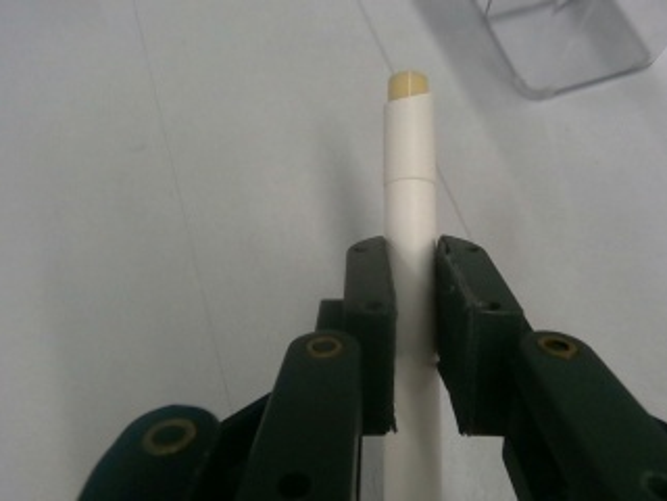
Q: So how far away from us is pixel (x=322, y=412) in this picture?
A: ~55 millimetres
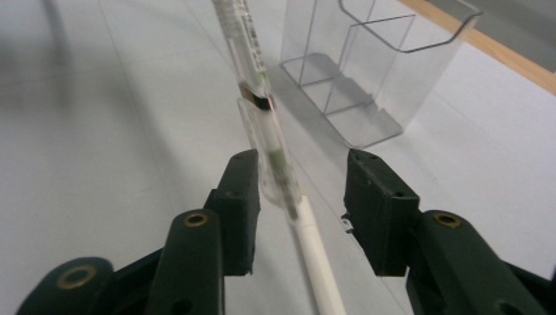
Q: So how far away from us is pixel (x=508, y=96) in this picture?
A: ~290 millimetres
